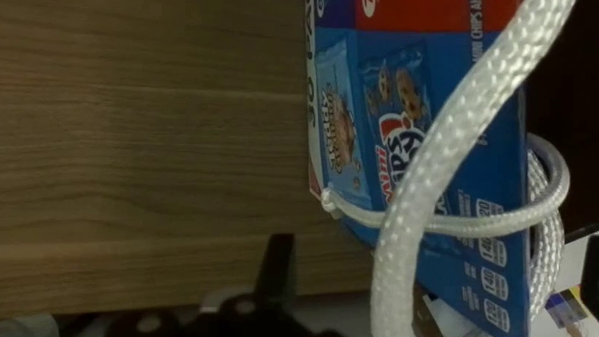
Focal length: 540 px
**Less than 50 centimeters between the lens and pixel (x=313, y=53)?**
yep

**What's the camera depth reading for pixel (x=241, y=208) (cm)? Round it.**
From the look of it, pixel (x=241, y=208) is 40 centimeters from the camera.

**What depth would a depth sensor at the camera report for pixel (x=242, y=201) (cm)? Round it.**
The z-distance from the camera to pixel (x=242, y=201) is 40 centimeters.

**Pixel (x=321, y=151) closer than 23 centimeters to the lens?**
nope

